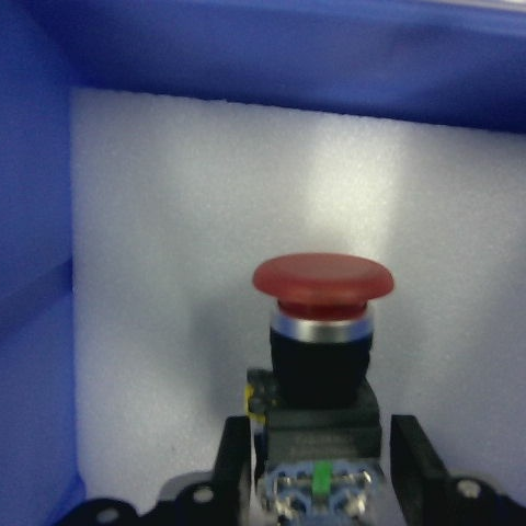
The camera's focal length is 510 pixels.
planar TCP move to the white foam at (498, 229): 2 in to the right; 3 in up
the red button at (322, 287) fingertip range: 2 in
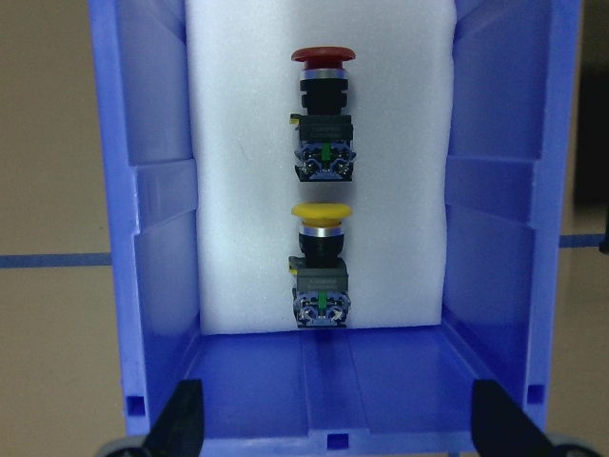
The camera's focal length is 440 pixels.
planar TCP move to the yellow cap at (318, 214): 0 in to the left; 2 in up
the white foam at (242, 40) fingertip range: 9 in
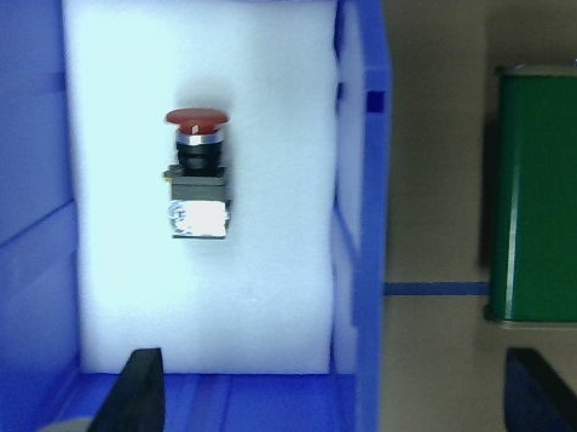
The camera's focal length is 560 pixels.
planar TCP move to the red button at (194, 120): 3 in to the left; 2 in up
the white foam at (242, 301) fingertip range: 9 in
